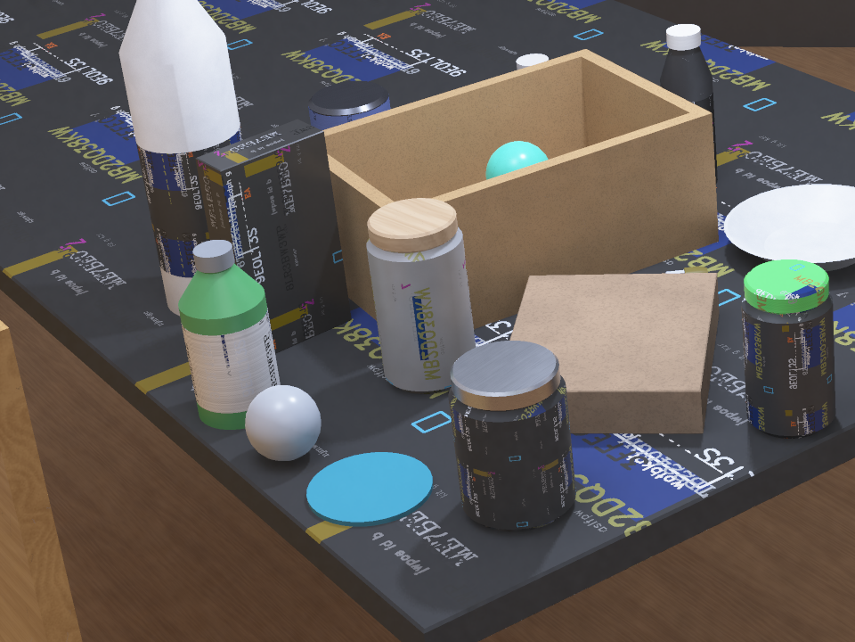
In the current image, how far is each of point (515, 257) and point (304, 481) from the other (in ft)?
0.949

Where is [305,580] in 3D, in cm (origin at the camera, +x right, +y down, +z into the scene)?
(-15.3, 32.5, 266.5)

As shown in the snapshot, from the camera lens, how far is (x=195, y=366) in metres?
1.630

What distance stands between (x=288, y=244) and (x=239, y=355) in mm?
136

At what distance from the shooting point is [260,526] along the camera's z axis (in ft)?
9.136

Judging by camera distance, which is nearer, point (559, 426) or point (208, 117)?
point (559, 426)

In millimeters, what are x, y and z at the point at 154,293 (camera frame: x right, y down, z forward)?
(-240, -24, 1866)

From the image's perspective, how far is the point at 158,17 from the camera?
1.702 metres

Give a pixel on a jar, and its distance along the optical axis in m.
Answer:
(511,435), 1.433 m

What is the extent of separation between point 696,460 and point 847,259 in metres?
0.286

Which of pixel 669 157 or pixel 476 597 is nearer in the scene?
pixel 476 597

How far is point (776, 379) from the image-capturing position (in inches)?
59.65

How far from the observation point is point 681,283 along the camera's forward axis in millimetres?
1693

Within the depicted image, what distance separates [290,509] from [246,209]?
270 mm

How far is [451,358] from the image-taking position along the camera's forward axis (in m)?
1.642

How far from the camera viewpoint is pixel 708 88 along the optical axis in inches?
74.21

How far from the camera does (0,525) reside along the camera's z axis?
121.7 centimetres

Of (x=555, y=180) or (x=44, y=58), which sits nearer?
(x=555, y=180)
